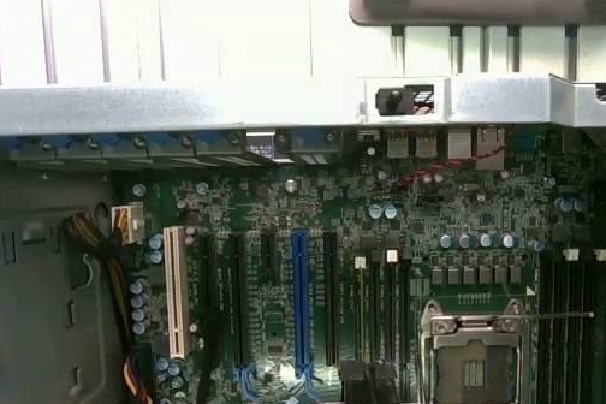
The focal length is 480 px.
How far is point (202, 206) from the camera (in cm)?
31.6
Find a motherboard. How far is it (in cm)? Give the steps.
Position in the image: (437, 254)
Endpoints: (130, 289), (597, 283)
Span in pixels = sqrt((597 - 130)**2 + (289 - 283)**2) = 467 px
True span ~ 31.3 cm
Depth = focal length * true span / span in pixels = 480 * 31.3 / 467 = 32.2 cm
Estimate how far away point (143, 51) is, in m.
0.323
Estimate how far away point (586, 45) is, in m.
0.327
